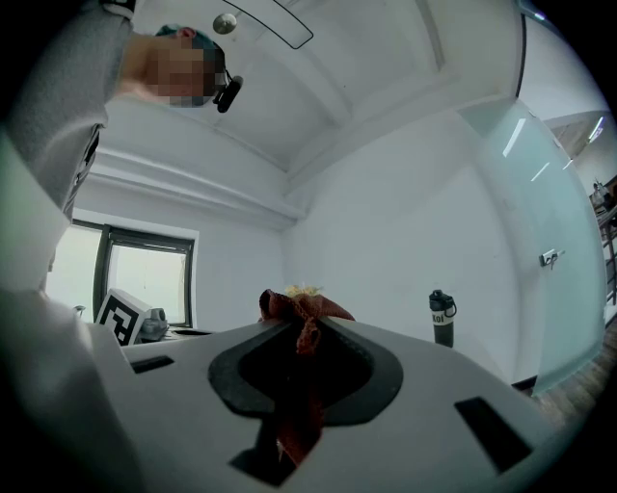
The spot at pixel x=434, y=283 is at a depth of 81 centimeters.
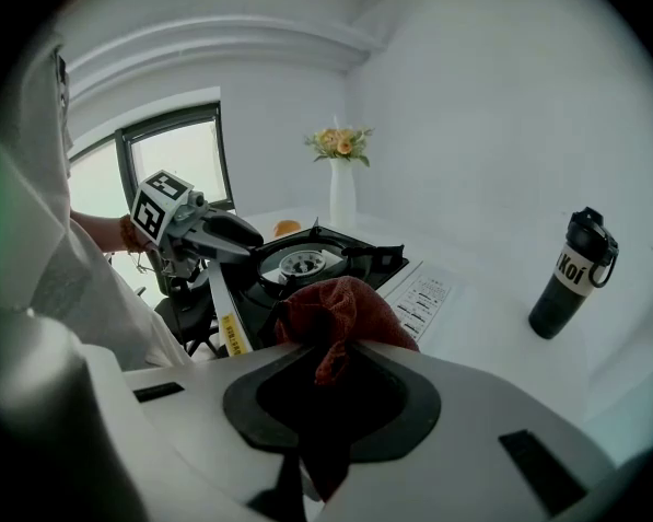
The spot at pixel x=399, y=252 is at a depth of 21 centimeters.
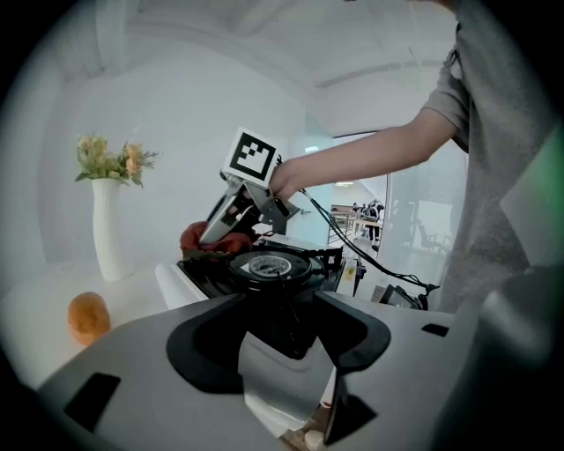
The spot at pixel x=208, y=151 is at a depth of 84 centimeters.
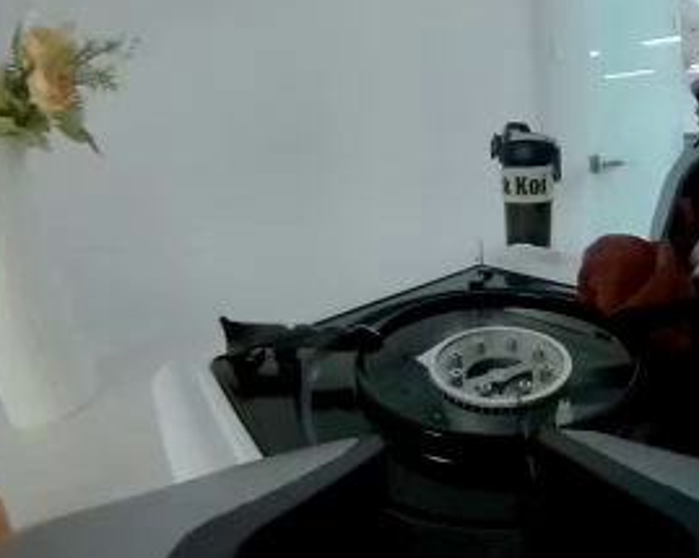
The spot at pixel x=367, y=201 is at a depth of 109 centimeters.
